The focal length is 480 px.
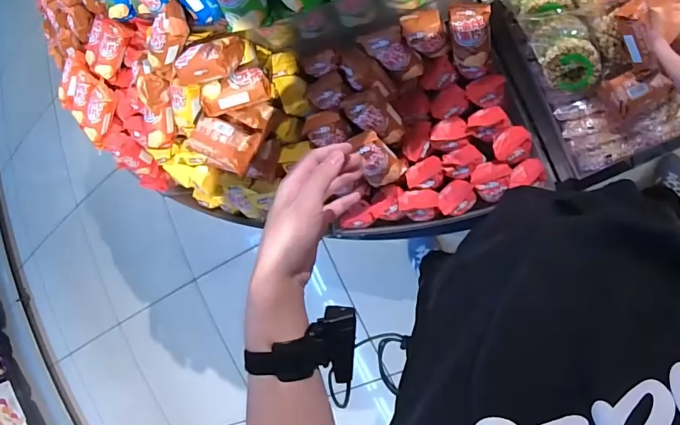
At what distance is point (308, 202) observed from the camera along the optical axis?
406 mm

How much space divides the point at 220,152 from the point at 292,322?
0.275 meters

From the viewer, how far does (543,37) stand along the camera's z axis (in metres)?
0.545

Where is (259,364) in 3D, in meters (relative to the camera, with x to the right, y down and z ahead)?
(-0.076, 0.131, 0.402)

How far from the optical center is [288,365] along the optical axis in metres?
0.404

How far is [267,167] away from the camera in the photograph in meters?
0.664

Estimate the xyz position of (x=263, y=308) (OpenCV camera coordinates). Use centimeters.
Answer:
(-6.7, 8.0, 39.8)

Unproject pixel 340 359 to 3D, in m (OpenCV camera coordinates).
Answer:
(-0.003, 0.137, 0.434)

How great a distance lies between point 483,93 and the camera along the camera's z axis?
2.089ft

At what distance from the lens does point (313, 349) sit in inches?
16.62

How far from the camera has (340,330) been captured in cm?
42.5

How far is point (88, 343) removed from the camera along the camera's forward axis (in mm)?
2077

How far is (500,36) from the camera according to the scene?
755 mm
